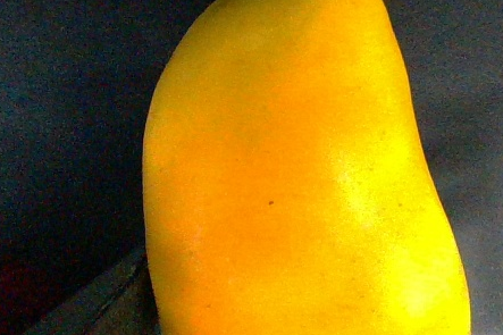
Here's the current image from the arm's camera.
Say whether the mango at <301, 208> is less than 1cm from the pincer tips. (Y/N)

N

